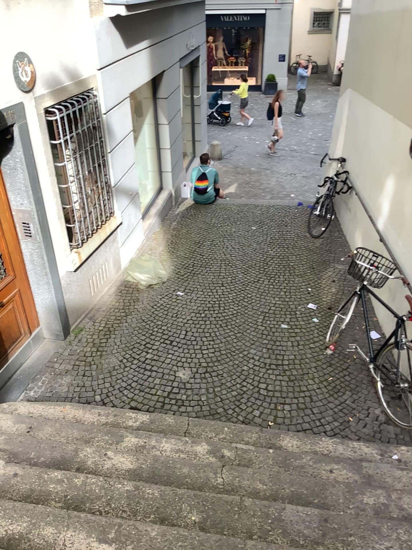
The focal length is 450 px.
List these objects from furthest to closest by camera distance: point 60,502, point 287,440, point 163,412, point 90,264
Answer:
point 90,264
point 163,412
point 287,440
point 60,502

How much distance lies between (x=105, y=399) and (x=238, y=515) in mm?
1898

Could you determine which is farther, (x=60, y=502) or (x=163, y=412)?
(x=163, y=412)

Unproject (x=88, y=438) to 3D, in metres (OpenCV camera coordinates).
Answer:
(-0.81, 1.17, 3.14)

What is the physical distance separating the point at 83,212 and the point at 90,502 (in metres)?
2.94

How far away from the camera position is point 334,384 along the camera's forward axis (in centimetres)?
415

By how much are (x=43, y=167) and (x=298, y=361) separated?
2.95 metres

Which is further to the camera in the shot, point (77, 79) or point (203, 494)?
point (77, 79)

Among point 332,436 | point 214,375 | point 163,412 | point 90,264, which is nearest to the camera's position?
point 332,436

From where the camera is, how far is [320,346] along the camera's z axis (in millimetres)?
4637

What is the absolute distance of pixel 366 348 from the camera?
13.5 ft

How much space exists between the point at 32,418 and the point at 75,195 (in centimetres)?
210

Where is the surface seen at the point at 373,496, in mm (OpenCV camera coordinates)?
(984, 1327, 2658)

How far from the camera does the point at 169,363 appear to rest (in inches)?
174

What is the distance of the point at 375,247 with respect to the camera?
497 centimetres

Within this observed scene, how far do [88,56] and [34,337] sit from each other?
9.34 feet

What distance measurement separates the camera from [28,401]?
3805 mm

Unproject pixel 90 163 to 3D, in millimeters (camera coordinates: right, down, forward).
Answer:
(-1175, -1079, 4645)

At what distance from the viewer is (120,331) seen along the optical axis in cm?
483

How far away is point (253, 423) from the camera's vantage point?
143 inches

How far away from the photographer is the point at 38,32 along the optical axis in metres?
3.67

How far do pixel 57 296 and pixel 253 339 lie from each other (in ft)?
6.64

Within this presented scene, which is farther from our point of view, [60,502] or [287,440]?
[287,440]
